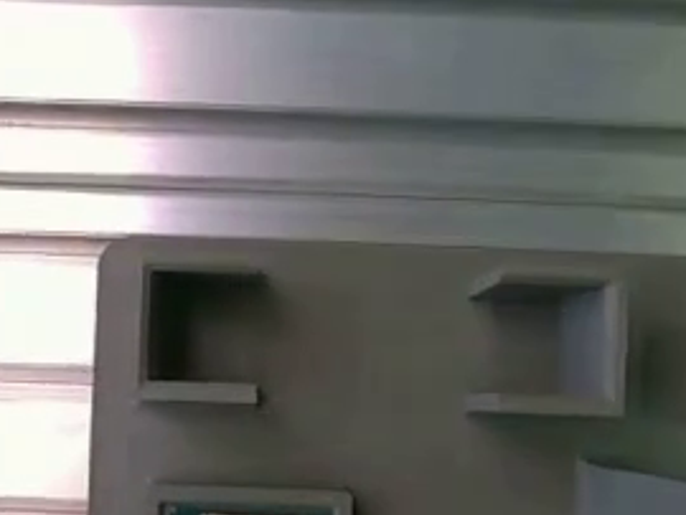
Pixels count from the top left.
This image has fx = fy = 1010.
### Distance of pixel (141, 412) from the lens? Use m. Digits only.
0.287

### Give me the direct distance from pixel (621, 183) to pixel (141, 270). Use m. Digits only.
0.151

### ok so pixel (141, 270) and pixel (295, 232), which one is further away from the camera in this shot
pixel (295, 232)

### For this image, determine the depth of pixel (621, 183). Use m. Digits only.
0.317

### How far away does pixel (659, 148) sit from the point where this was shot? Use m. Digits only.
0.320

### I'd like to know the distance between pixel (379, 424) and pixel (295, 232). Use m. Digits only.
0.063

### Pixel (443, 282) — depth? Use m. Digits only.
0.301

